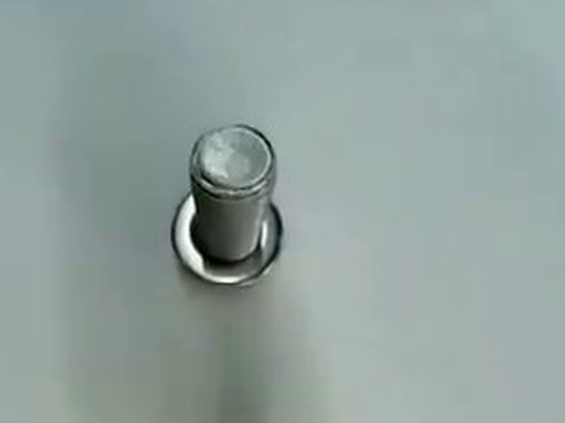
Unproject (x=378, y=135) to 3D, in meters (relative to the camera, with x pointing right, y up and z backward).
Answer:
(0.043, 0.035, -0.175)

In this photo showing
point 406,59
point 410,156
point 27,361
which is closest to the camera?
point 27,361

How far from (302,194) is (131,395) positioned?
0.323 ft

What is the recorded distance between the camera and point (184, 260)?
13.0cm

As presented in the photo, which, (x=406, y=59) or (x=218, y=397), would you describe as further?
(x=406, y=59)

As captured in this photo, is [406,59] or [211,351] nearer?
[211,351]

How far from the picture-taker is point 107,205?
0.477 feet

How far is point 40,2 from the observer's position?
0.188 m

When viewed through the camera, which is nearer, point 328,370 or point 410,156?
point 328,370

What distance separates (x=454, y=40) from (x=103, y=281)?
22.9 cm

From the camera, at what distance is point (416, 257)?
6.14 inches

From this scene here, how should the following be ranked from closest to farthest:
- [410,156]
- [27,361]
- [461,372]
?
[27,361] < [461,372] < [410,156]

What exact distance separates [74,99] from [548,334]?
0.798ft

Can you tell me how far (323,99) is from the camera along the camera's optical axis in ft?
0.584

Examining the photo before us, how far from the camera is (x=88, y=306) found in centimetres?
13.0

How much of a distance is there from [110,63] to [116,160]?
0.056m

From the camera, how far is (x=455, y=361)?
14.3cm

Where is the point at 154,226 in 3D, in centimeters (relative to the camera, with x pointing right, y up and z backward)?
(-4.7, -0.5, -14.5)

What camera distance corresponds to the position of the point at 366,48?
0.196m

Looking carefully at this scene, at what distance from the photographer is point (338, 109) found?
0.177m

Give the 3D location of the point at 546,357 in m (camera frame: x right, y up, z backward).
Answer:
(0.127, -0.059, -0.150)

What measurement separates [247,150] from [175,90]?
0.100 meters

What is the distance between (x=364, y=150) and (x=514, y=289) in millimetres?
91
